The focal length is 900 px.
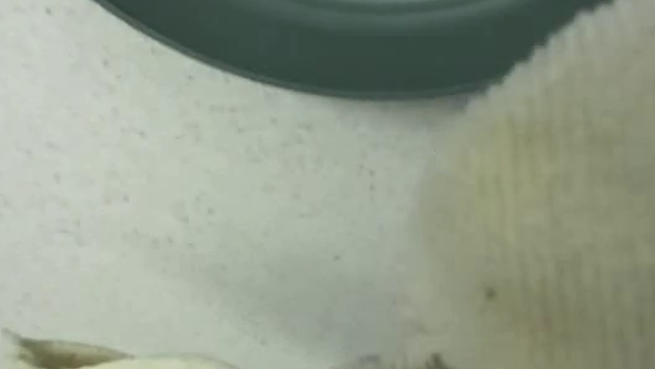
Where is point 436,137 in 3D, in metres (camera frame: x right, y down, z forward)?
(0.038, -0.016, 0.318)

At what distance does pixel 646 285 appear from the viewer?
11.6cm

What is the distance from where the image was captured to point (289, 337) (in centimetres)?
38.7

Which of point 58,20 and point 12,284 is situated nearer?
point 58,20

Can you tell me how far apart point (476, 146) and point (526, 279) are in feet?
0.07

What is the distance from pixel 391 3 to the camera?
11.09 inches

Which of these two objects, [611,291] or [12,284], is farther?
[12,284]

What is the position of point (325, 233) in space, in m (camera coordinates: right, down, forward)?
(-0.001, 0.019, 0.352)

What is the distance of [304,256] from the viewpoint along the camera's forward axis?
360mm

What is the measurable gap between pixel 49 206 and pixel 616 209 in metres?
0.29

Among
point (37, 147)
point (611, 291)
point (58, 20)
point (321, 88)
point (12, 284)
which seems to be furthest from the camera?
point (12, 284)

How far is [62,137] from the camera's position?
349 mm

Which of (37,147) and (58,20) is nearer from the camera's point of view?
(58,20)

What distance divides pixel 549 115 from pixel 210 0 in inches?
6.93

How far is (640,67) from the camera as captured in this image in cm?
12.6

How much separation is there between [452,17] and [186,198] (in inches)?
5.27

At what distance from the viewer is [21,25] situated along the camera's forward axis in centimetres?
32.6

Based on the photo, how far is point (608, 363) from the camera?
115 millimetres

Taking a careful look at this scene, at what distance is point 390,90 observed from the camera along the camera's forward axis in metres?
0.27

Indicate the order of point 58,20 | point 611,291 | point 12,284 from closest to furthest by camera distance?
point 611,291 < point 58,20 < point 12,284

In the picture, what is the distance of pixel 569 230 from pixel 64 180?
275 mm

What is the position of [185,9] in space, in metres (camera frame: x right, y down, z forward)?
(-0.043, -0.053, 0.282)

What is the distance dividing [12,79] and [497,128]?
0.25 metres
